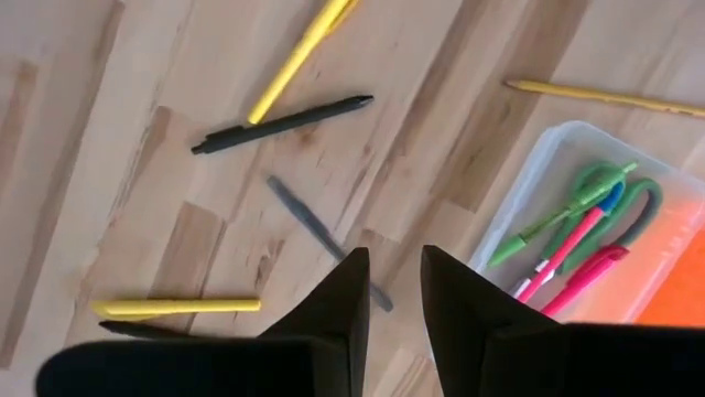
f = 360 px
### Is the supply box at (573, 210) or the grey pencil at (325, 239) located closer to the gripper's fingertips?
grey pencil

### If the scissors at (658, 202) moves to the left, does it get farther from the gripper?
No

